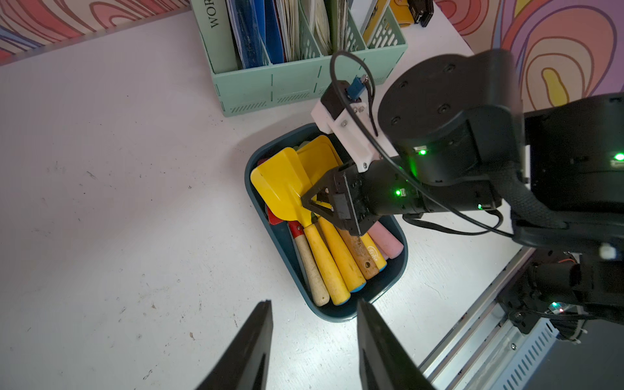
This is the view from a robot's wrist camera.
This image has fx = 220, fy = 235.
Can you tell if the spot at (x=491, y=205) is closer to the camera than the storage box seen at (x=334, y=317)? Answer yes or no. yes
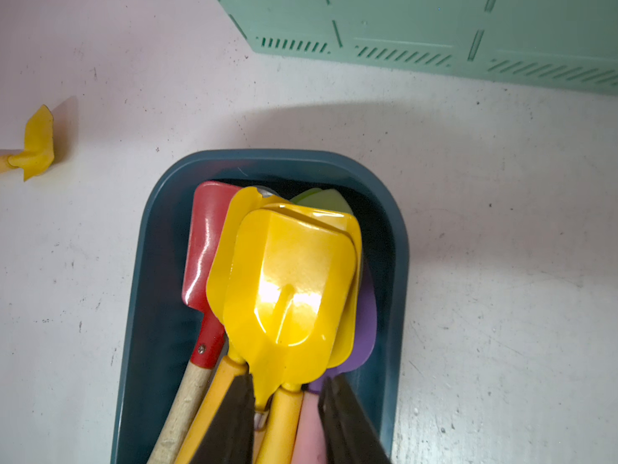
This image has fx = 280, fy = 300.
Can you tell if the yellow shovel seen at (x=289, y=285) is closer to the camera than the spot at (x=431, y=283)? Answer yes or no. yes
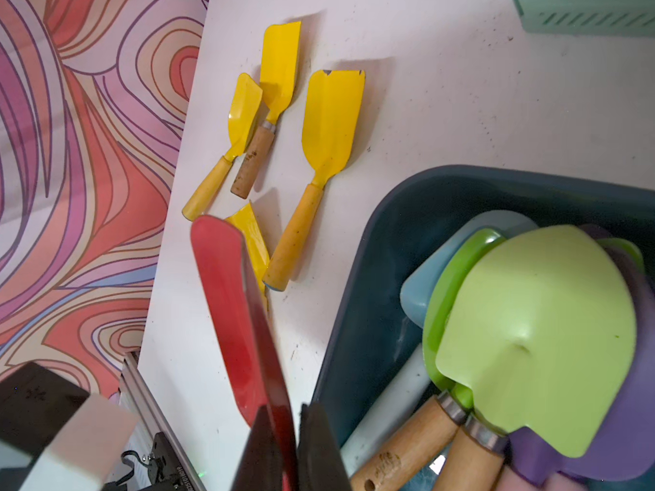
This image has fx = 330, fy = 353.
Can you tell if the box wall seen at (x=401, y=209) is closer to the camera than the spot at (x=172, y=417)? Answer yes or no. yes
